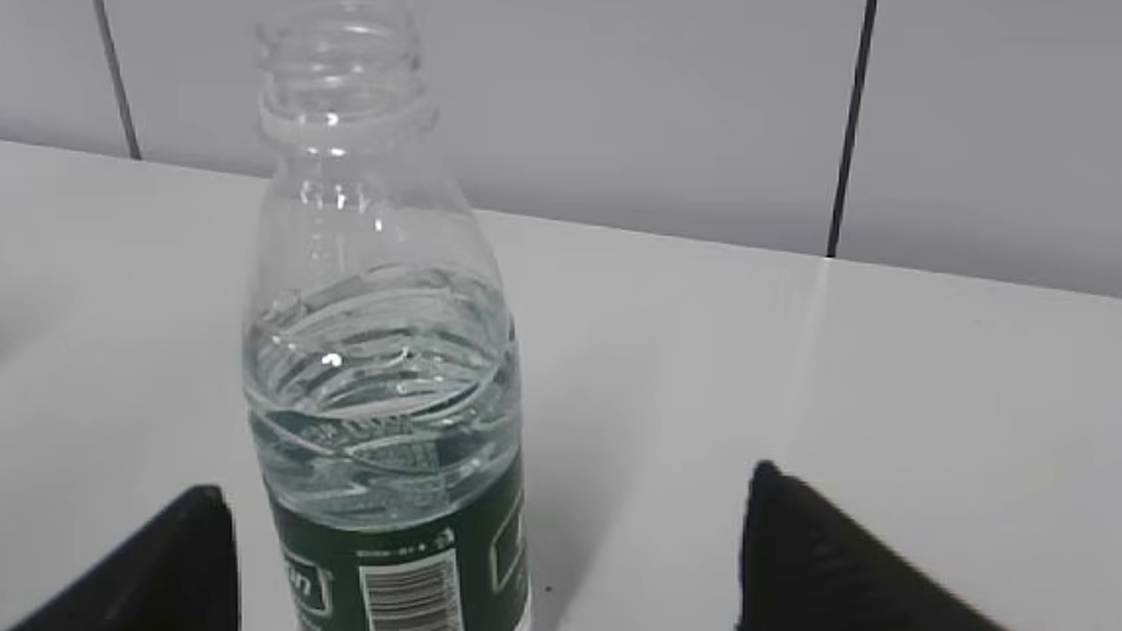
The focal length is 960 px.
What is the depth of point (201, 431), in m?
0.365
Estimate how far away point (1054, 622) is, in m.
0.276
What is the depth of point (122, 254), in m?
0.487
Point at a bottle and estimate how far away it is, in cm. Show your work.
Position in the image: (388, 407)
Opposite edges: (243, 386), (517, 359)
Size in the image = √((517 − 243)² + (386 − 359)²) = 275 px
Real size ≈ 6.0 cm
Depth = focal length × real size / size in the image = 960 × 6.0 / 275 = 20.9 cm
